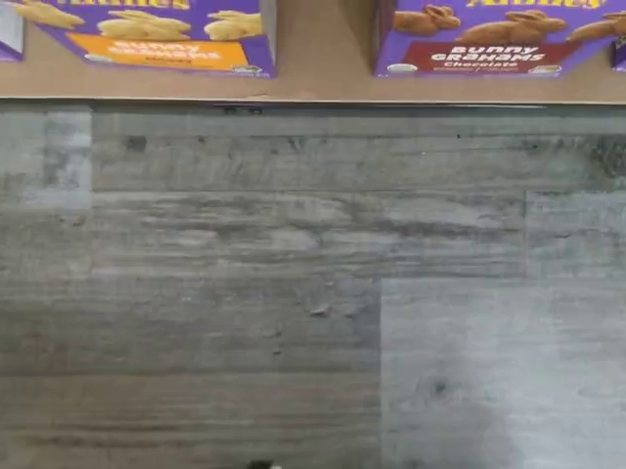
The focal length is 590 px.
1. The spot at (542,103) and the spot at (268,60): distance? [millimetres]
207 mm
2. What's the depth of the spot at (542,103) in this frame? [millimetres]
443 mm
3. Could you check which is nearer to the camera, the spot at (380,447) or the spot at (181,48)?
the spot at (181,48)
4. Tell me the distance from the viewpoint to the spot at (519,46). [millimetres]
361 mm
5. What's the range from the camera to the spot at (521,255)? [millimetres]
511 mm
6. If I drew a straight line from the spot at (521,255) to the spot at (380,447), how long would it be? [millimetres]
207 mm
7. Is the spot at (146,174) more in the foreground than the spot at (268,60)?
no
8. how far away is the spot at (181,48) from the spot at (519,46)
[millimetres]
208 mm
